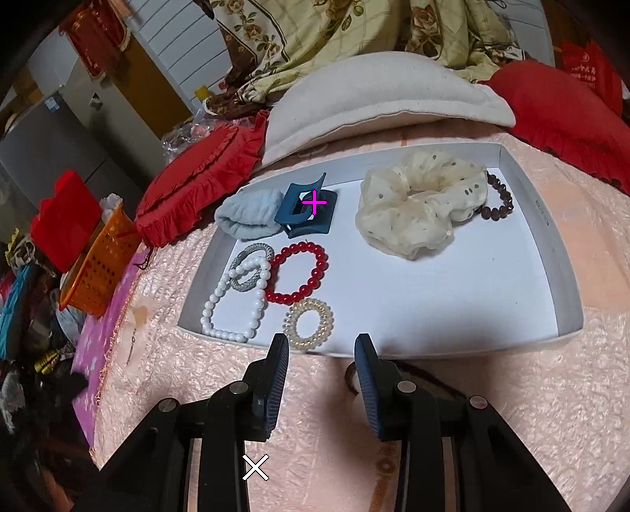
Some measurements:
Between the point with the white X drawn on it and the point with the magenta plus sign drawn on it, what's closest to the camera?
point with the white X drawn on it
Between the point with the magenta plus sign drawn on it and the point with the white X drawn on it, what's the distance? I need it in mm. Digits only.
237
